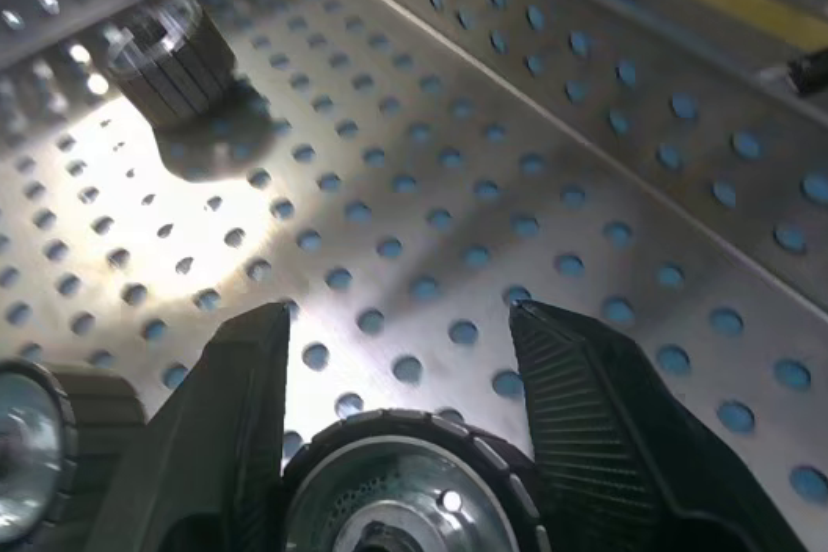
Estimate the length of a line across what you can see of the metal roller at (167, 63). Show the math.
True span ≈ 3.5 cm
Edges: (125, 96), (214, 27)
Span in the image = √((214 − 125)² + (96 − 27)²) = 113 px
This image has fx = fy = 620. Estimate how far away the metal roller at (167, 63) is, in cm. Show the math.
Depth = focal length × true span ÷ span in the image = 620 × 3.5 ÷ 113 = 19.2 cm
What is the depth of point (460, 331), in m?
0.139
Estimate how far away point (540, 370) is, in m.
0.097
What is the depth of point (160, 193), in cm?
18.2
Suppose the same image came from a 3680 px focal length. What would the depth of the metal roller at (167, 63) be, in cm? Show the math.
Depth = focal length × true span ÷ span in the image = 3680 × 3.5 ÷ 113 = 114.0 cm
